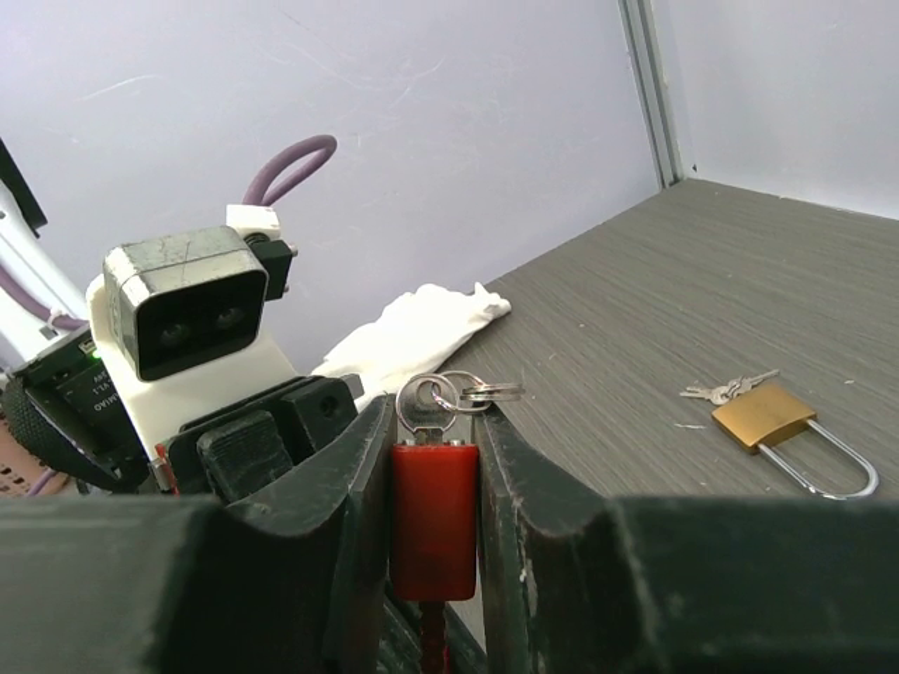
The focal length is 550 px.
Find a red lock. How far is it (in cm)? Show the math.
Position in the image: (436, 476)
Opposite edges: (432, 600), (435, 446)
Size in pixels = sqrt((435 - 432)^2 + (600 - 446)^2) = 154 px
True size ≈ 3.2 cm
Distance = focal length * true size / size in pixels = 550 * 3.2 / 154 = 11.4 cm
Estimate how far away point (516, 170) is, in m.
0.836
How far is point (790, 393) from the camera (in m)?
0.444
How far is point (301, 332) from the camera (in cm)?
84.6
